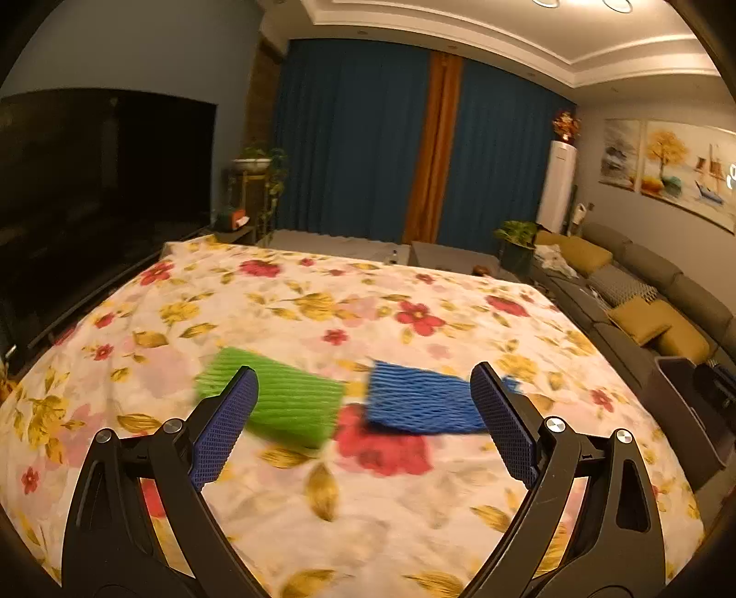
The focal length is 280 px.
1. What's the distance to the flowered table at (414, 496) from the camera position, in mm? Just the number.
153
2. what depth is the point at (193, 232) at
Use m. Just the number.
1.459
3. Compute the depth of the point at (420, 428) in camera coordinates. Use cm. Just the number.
20.2
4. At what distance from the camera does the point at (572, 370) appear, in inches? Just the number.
11.4
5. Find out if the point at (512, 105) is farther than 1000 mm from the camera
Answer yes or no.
Yes
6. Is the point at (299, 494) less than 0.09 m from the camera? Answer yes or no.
No
